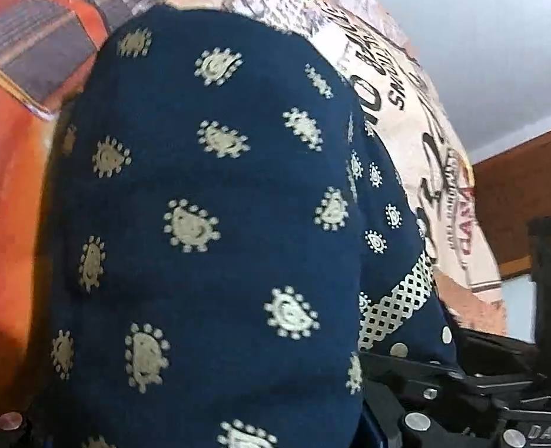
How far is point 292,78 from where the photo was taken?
93 mm

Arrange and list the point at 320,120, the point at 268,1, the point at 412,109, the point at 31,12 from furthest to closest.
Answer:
the point at 412,109
the point at 268,1
the point at 31,12
the point at 320,120

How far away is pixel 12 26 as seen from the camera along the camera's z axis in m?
0.104

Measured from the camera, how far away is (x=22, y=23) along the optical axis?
0.109m

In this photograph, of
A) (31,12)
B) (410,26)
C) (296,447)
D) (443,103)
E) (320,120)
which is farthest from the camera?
(443,103)

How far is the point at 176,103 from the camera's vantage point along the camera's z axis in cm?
8.2

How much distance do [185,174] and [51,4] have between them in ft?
0.451

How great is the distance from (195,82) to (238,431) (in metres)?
0.080

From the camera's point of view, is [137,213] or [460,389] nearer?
[137,213]

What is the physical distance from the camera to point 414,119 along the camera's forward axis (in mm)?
380

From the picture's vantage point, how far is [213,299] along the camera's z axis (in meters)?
0.068

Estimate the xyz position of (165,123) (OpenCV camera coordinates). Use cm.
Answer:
(-2.5, -2.4, 8.1)

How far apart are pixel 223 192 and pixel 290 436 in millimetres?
52

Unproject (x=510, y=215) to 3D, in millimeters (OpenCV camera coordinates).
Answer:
(1474, -82, 1900)

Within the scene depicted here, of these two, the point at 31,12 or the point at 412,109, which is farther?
the point at 412,109

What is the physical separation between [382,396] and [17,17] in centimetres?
19.5

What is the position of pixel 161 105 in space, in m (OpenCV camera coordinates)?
(-0.027, -0.030, 0.082)

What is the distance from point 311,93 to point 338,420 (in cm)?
8.1

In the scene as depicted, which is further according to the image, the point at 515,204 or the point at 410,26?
the point at 515,204

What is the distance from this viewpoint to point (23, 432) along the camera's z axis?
0.193 ft

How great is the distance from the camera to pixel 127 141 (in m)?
0.080

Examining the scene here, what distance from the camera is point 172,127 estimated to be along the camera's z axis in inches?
3.17

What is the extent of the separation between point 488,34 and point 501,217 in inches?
43.04
